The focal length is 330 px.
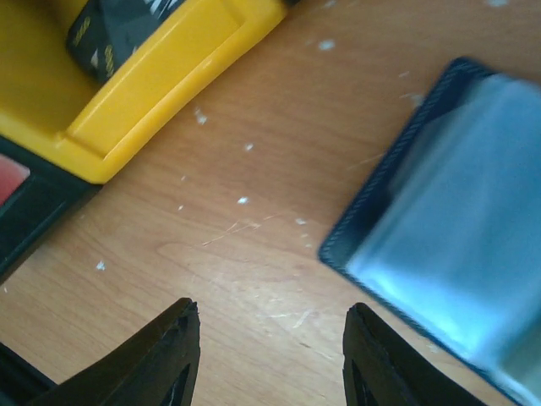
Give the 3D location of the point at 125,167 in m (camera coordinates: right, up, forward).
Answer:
(-0.086, 0.020, 0.195)

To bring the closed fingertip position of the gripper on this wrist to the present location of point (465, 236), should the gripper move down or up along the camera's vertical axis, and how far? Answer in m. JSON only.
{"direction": "up", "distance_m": 0.019}

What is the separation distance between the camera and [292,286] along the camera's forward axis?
0.17m

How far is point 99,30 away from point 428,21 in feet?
0.55

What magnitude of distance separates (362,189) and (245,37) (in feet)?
0.27

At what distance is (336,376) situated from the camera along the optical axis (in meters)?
0.16

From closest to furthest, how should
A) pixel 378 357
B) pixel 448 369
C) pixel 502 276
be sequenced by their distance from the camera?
pixel 378 357 → pixel 502 276 → pixel 448 369

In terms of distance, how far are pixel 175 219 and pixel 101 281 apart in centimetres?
7.0

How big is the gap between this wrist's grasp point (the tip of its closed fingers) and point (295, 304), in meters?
0.07

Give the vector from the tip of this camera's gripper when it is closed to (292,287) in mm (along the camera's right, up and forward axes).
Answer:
(9, -10, 70)

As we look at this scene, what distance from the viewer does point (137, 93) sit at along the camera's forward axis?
0.14 meters

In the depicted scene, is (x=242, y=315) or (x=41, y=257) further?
(x=41, y=257)

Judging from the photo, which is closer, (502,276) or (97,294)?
(502,276)

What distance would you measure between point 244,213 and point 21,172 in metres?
0.15

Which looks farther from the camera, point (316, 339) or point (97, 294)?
point (97, 294)

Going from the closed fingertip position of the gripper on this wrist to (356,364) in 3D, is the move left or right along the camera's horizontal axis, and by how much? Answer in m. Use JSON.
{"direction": "right", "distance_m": 0.020}

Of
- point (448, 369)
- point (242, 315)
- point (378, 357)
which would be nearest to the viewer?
point (378, 357)

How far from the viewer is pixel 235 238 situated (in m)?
0.17

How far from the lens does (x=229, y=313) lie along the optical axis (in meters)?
0.18

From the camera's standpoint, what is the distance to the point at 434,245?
130 millimetres

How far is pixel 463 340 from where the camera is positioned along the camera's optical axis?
13.0 cm

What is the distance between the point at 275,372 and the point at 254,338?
0.067 feet

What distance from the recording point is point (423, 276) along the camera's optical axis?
0.13 meters

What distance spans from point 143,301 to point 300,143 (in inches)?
5.19

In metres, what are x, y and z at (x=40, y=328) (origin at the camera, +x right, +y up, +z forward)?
(-0.160, -0.089, 0.229)

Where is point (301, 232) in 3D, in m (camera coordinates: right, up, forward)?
(0.015, -0.015, 0.162)

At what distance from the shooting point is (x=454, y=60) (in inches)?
5.29
